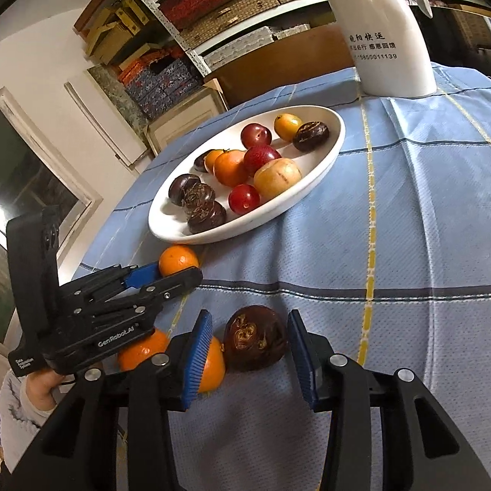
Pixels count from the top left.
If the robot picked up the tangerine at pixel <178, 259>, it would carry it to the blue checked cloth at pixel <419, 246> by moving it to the right in the frame.
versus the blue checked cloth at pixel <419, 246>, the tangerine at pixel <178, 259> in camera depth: farther
